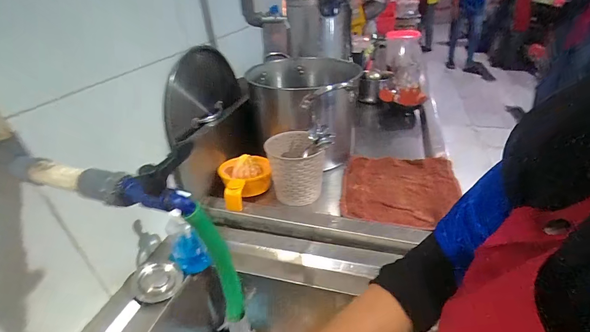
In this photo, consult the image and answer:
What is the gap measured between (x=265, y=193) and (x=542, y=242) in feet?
1.938

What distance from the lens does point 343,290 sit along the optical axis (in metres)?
0.525

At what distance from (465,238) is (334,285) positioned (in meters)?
0.280

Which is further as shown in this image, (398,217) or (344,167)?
(344,167)

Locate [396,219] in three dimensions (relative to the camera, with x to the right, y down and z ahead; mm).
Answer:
(222, 116, 635)

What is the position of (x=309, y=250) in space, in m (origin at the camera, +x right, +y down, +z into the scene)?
(0.030, 0.171, 0.592)

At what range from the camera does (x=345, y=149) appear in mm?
838

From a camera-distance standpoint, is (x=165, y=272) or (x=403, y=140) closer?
(x=165, y=272)

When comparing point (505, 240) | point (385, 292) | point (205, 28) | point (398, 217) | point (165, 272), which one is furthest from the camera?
point (205, 28)

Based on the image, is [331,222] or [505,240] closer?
[505,240]

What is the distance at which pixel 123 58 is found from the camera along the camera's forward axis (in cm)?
101.5

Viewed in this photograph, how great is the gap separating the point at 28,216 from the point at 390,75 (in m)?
1.285

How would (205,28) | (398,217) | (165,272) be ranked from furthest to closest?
(205,28), (398,217), (165,272)

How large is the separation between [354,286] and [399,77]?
1.046 m

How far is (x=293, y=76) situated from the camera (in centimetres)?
97.2

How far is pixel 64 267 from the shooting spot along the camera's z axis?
43.7cm

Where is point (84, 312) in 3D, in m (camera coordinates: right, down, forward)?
(-0.341, 0.237, 0.473)

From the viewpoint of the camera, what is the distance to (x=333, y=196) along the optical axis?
0.752 m

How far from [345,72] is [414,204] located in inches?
20.42

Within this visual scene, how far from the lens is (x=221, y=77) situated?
77.0 centimetres

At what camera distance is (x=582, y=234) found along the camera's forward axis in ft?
0.517

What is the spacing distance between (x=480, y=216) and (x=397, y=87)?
3.649 ft

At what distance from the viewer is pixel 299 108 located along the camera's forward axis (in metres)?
0.735
